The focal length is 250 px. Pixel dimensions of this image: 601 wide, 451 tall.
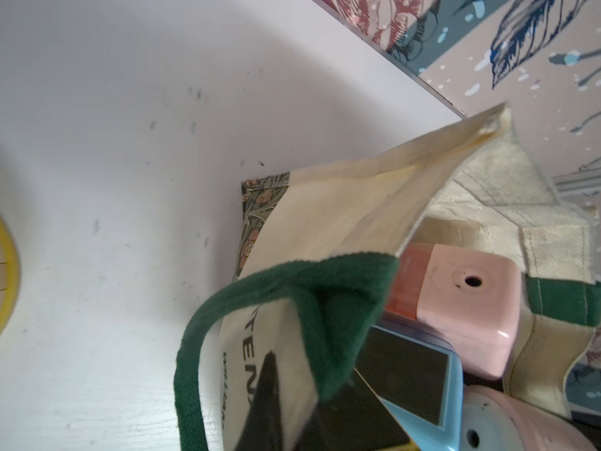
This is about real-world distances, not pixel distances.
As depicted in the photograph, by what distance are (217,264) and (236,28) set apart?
272 millimetres

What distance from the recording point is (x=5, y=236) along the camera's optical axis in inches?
7.06

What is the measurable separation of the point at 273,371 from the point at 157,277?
0.207 m

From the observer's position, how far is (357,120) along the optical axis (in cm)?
39.6

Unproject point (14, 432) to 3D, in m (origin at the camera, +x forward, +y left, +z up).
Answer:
(0.178, 0.220, -0.149)

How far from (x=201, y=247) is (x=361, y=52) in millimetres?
382

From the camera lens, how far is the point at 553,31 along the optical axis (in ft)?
1.388

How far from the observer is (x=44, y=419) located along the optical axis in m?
0.188

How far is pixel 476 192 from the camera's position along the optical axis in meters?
0.168

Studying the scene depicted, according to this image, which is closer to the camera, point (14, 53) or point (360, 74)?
point (14, 53)

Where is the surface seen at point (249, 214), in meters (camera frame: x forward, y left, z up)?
(0.261, 0.054, 0.011)

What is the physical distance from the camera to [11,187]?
0.187 m

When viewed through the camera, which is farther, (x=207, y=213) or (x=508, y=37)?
(x=508, y=37)

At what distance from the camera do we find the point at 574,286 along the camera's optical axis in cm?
20.3

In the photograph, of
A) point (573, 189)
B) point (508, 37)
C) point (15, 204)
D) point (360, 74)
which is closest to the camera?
point (15, 204)

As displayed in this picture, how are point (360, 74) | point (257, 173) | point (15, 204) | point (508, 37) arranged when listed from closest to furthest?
point (15, 204) < point (257, 173) < point (360, 74) < point (508, 37)

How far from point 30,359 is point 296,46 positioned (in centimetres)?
42.9

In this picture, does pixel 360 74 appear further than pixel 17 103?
Yes

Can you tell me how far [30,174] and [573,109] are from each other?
871 millimetres

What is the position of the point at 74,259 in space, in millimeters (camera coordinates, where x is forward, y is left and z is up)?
(205, 198, -28)

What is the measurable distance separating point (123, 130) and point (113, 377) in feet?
0.704

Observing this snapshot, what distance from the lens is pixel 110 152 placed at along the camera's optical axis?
226 millimetres

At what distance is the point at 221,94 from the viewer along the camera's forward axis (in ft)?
0.943
